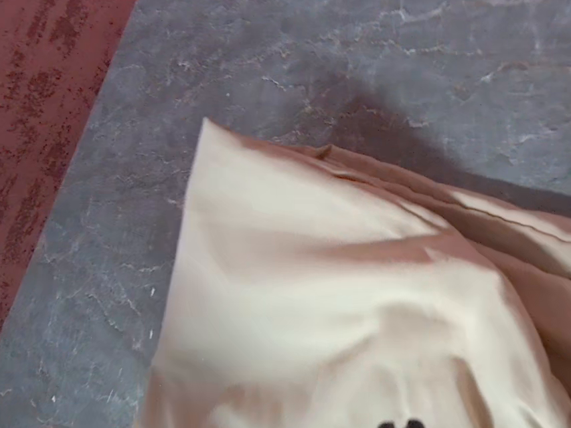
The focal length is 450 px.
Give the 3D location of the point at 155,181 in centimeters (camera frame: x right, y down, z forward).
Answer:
(-10.2, -2.7, 41.0)

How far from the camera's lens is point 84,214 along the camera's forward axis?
48.8 centimetres

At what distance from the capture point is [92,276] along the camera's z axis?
1.463 ft

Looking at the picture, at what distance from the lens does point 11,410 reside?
0.490 metres

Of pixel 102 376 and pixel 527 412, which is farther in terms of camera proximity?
pixel 102 376

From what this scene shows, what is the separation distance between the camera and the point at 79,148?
1.760 ft

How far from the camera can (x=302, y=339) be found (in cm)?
20.3

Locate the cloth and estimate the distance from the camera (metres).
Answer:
(385, 303), 0.176 metres

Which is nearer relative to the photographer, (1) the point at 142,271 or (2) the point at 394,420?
(2) the point at 394,420

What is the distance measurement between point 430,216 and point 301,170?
2.32 inches

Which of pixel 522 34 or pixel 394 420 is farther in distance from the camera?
pixel 522 34

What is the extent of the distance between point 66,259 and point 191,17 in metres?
0.245

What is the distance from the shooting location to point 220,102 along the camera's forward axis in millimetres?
369

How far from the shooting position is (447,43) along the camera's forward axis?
0.227 metres

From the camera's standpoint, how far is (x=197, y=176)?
22.5cm

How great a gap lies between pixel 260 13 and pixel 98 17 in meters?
0.303

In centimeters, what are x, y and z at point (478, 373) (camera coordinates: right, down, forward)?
(6.8, 5.3, 14.9)

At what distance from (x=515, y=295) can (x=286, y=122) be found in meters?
0.199
